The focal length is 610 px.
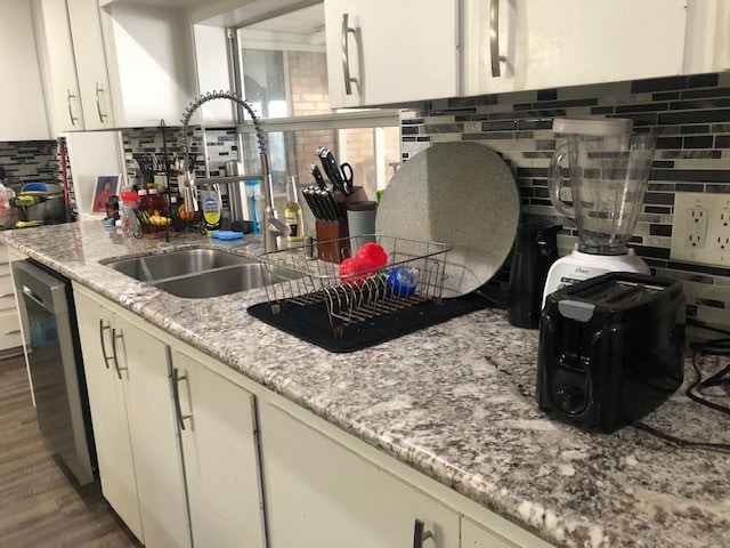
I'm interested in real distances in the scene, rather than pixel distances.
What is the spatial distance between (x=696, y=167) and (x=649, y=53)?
42cm

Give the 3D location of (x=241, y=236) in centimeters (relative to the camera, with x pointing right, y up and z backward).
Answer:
(-53, 16, -262)

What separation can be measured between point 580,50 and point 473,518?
72 centimetres

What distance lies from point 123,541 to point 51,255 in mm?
1116

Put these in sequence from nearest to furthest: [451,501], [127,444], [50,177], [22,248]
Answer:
[451,501], [127,444], [22,248], [50,177]

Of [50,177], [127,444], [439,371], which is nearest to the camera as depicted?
[439,371]

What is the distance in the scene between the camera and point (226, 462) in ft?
4.68

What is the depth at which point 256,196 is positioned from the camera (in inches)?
109

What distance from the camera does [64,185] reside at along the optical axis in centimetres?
439

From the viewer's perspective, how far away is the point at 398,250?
174 cm

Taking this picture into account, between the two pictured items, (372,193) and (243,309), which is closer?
(243,309)

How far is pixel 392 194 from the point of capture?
5.79ft

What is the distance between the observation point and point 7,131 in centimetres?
417

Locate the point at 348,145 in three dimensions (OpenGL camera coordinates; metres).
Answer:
(-0.07, 0.51, -2.43)

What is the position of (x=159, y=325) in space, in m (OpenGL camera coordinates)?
(-0.52, -0.13, -1.54)

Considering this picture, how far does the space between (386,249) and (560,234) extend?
1.69 feet

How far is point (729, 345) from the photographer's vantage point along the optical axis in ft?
3.85

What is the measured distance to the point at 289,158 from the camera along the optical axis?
2738 mm

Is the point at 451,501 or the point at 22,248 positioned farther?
the point at 22,248

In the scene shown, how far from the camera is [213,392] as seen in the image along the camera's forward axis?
1421 millimetres

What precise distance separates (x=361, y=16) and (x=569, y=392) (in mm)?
915

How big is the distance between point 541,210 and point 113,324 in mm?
1330

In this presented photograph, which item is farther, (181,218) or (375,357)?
(181,218)
